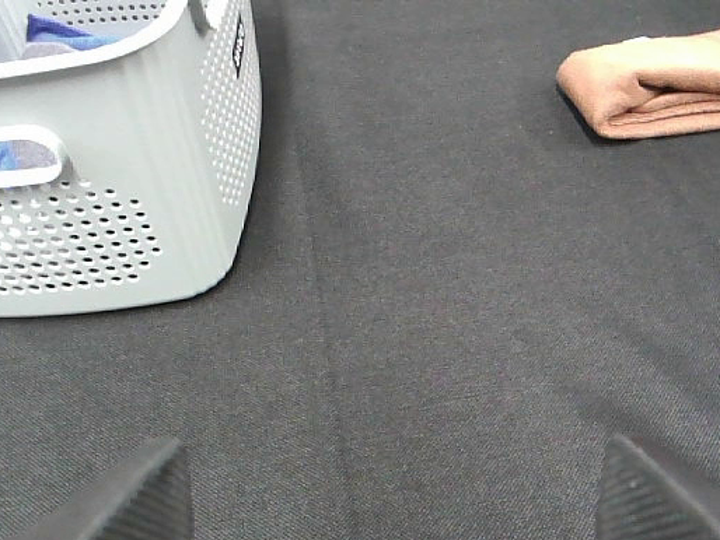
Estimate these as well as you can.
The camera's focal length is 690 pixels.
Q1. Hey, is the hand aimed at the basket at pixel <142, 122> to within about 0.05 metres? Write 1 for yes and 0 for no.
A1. 0

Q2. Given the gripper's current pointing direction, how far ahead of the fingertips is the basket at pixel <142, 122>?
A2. 27 centimetres

